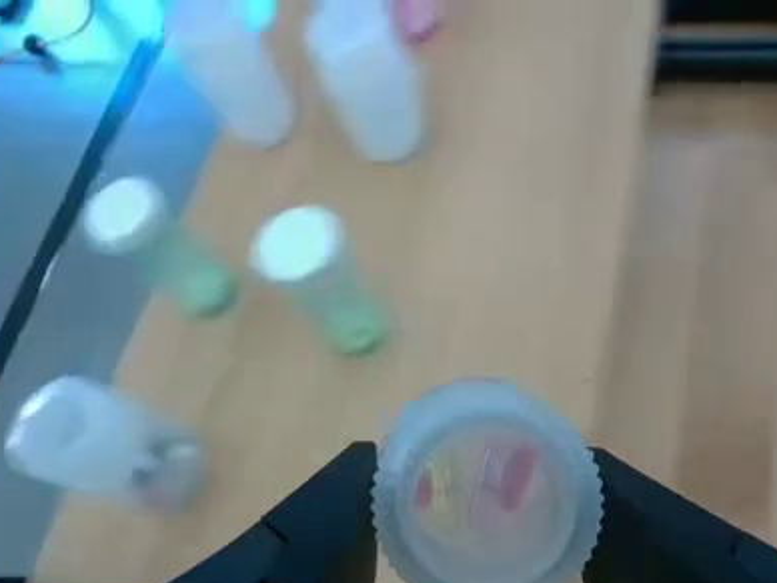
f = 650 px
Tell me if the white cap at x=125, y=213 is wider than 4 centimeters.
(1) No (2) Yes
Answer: (1) No
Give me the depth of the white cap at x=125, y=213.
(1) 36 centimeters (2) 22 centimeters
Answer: (2) 22 centimeters
